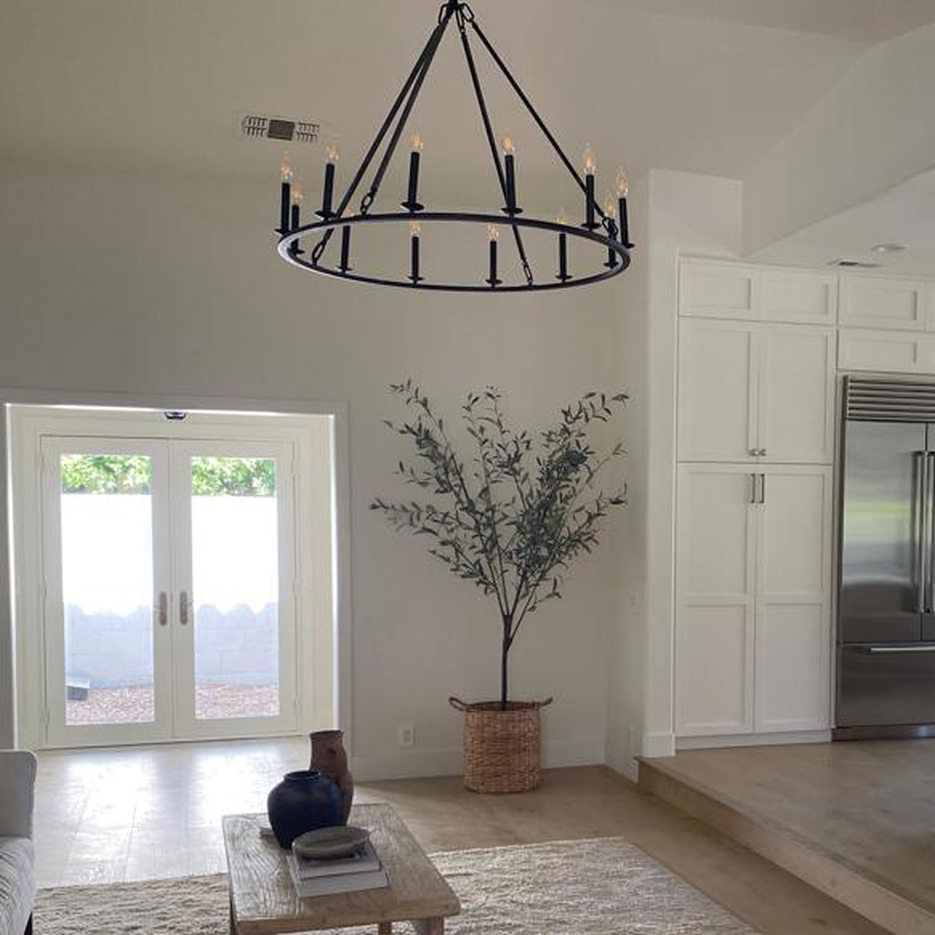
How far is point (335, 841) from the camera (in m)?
3.397
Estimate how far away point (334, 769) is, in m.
3.726
